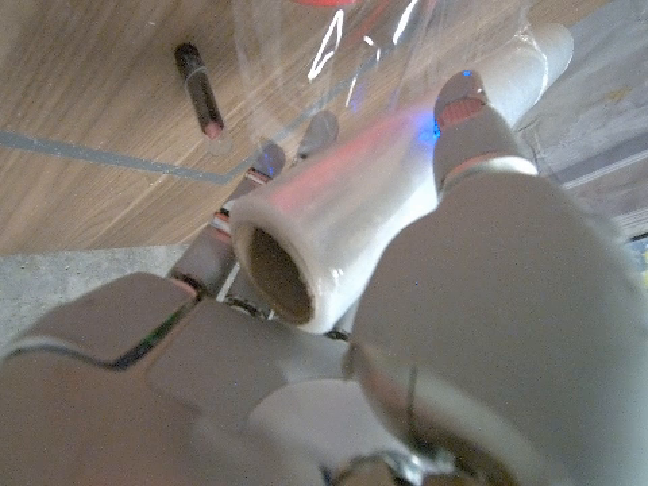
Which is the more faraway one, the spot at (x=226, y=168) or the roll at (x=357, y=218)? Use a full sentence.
Depth comparison of the spot at (x=226, y=168) and the roll at (x=357, y=218): the farther is the spot at (x=226, y=168).
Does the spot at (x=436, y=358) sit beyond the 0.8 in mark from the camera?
Yes
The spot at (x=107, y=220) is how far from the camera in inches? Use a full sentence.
The camera sees the spot at (x=107, y=220) at a depth of 15 in.
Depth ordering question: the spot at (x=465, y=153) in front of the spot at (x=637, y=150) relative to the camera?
Yes
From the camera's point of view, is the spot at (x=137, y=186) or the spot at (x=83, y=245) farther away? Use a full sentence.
Measured from the camera, the farther of the spot at (x=83, y=245) and the spot at (x=137, y=186) is the spot at (x=83, y=245).
